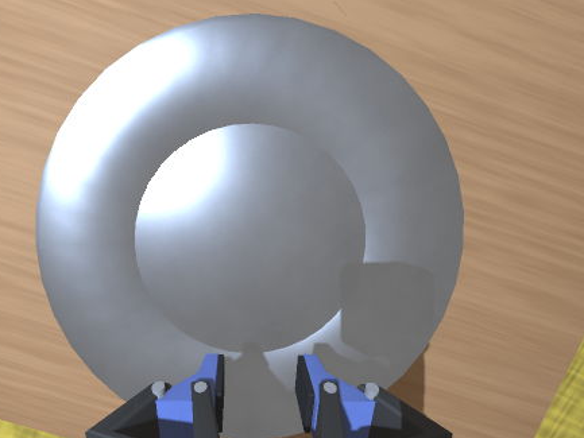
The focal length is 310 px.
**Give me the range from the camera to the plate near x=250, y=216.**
17.1 cm.

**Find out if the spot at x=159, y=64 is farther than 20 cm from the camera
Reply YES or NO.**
NO.

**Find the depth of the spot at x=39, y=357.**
15.4 cm.

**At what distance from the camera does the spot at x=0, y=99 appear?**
14.6 cm.

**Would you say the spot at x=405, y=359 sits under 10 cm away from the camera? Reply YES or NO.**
NO.

